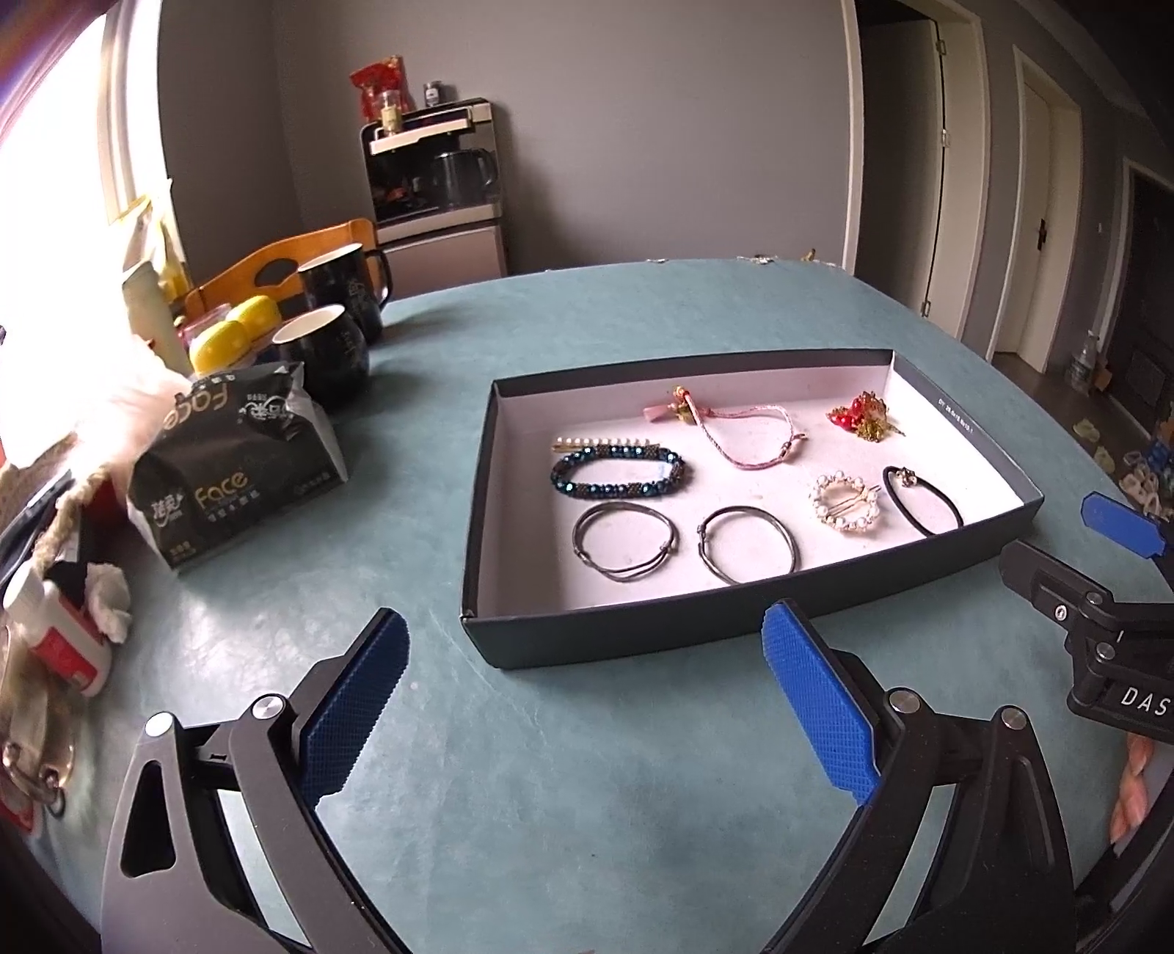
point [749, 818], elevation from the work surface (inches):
0.0
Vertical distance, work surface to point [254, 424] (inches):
2.6
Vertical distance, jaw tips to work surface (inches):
2.1
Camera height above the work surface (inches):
6.5
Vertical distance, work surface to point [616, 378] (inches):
1.2
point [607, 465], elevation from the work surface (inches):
0.0
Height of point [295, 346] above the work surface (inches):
2.8
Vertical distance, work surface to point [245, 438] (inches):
2.4
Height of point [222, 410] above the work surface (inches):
3.2
